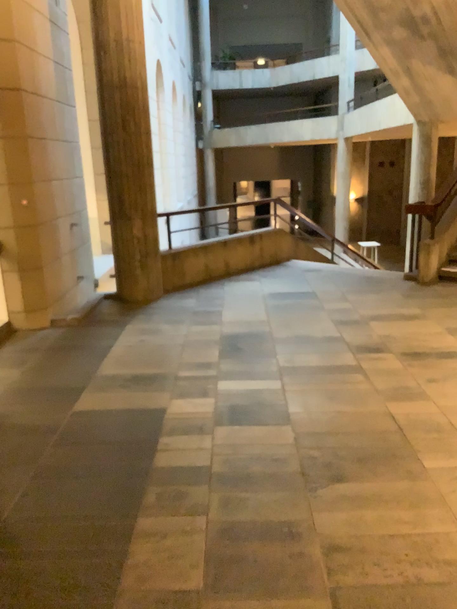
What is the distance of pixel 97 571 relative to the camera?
6.37 ft

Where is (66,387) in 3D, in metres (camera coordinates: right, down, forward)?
(-1.12, 0.63, 3.55)

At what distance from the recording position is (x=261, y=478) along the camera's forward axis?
2482mm

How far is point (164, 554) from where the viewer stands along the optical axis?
2012mm

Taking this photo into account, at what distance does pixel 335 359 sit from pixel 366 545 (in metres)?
1.95

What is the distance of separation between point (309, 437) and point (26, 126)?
3.69 m

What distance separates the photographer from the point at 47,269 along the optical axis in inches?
195

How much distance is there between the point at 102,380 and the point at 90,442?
33.6 inches

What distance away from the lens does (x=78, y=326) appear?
4.80m

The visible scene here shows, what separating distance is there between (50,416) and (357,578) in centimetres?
204

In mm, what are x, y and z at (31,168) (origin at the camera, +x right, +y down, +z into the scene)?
(-1795, -1177, 4668)

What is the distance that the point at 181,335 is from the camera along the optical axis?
450 centimetres

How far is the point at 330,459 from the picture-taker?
2.62m

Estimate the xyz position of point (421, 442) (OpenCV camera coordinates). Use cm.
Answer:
(103, 77, 272)

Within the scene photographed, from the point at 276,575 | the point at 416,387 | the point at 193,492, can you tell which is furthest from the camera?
the point at 416,387

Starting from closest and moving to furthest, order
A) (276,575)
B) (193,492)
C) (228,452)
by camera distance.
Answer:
1. (276,575)
2. (193,492)
3. (228,452)

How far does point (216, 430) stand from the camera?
2930 mm

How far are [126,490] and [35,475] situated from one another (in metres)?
0.49

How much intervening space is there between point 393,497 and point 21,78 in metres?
4.42

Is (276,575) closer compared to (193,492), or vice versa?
(276,575)

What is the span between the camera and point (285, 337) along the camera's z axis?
173 inches
